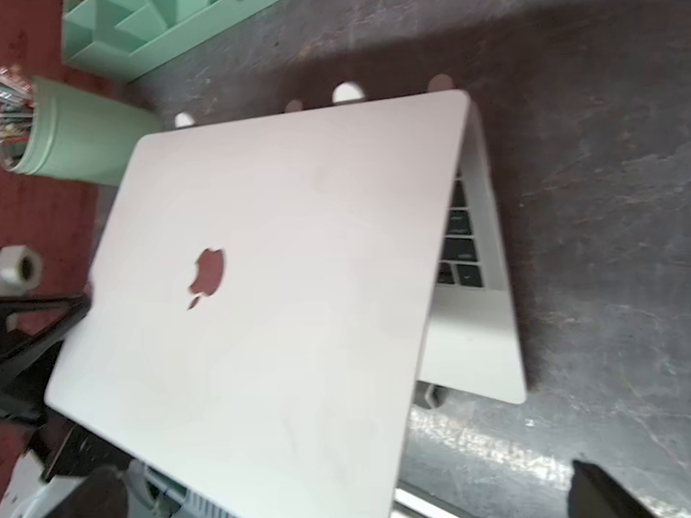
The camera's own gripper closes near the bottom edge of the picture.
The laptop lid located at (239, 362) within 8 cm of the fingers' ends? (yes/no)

no

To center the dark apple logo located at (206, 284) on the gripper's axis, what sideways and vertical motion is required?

left by 3.4 in / down by 3.3 in

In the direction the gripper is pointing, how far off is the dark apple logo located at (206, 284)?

7.6 in

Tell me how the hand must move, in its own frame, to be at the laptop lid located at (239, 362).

left by 2.2 in / down by 3.8 in / forward by 5.6 in

